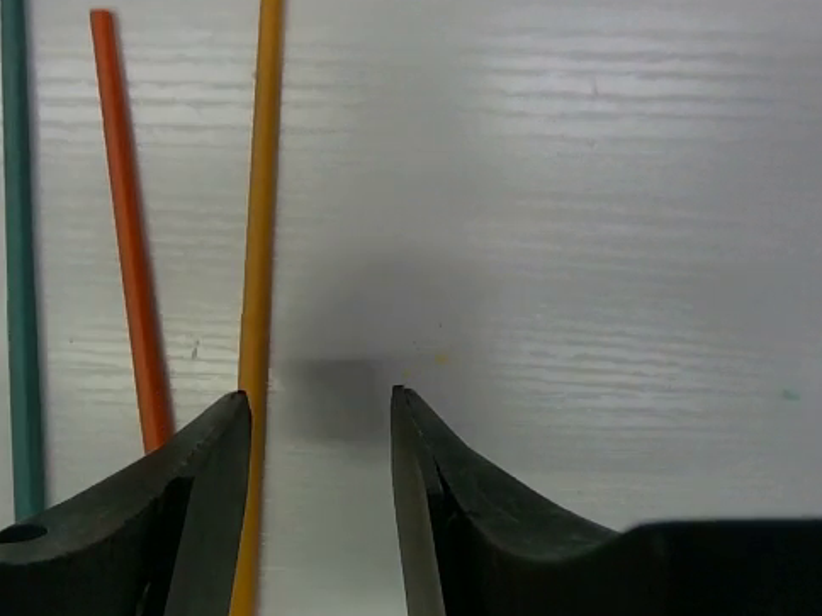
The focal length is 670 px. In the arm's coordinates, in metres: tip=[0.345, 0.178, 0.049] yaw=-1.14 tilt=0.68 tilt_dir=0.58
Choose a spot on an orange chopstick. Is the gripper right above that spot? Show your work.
Orange chopstick: pixel (153, 382)
Going straight down, the gripper lands at: (331, 381)
Error right in the picture ≈ -0.045 m
Error up in the picture ≈ 0.000 m
Picture right, in the arm's axes = (cos(yaw), sin(yaw)) = (cos(-1.14), sin(-1.14)) = (0.418, -0.909)
Picture up, in the arm's axes = (-sin(yaw), cos(yaw)) = (0.909, 0.418)
Move = error right · picture right + error up · picture up = -0.045 · (0.418, -0.909) + 0.000 · (0.909, 0.418) = (-0.019, 0.041) m
Goal = tip + move = (0.345, 0.178) + (-0.019, 0.041) = (0.326, 0.219) m
Length of the move = √((-0.019)² + 0.041²) = 0.045 m
Lined up (within 0.02 m)? 0.045 ≥ 0.02, so no
